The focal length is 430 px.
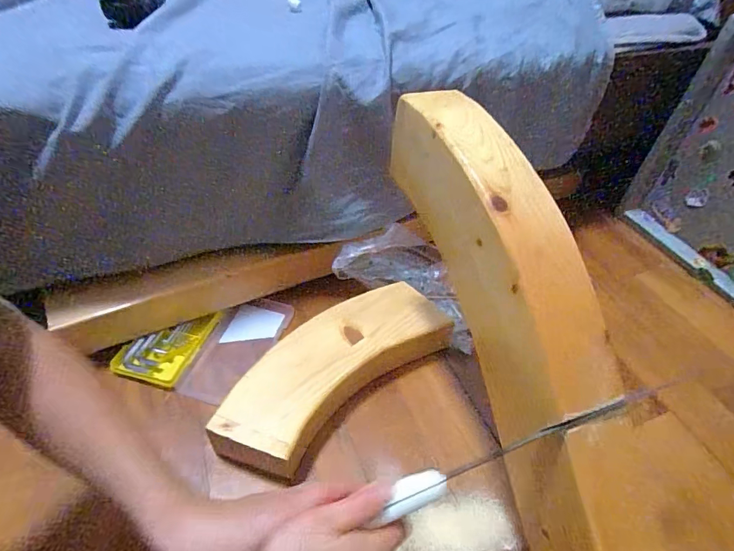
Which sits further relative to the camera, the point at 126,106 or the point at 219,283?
the point at 219,283

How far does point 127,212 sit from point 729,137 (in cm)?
96.9

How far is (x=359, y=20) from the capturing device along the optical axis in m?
0.62

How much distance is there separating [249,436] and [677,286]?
827 millimetres

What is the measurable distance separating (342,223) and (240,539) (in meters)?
0.43

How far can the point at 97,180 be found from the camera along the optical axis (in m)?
0.48

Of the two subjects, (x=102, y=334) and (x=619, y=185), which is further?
(x=619, y=185)

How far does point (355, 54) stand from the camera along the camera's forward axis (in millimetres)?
557

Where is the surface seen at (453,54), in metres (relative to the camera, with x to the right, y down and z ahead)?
(0.120, -0.307, 0.597)

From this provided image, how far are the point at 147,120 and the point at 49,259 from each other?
21.1cm

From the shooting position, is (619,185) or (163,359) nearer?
(163,359)

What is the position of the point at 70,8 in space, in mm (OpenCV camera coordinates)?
(-395, -355, 572)

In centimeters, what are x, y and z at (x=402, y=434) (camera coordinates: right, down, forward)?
(4.8, 21.4, 58.1)

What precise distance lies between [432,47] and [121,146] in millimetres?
417

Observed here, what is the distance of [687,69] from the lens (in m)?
0.76

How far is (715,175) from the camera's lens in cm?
78.4

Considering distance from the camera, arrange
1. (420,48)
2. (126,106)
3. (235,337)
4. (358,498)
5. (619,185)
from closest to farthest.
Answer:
(358,498) < (126,106) < (420,48) < (235,337) < (619,185)

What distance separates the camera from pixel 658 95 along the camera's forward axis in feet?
2.62

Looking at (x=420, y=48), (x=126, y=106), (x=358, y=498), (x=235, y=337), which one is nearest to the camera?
(x=358, y=498)

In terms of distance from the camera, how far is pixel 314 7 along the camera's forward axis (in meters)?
0.64

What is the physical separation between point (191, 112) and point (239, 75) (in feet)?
0.24

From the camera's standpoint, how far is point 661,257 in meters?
0.86

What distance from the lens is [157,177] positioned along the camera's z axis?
506 millimetres
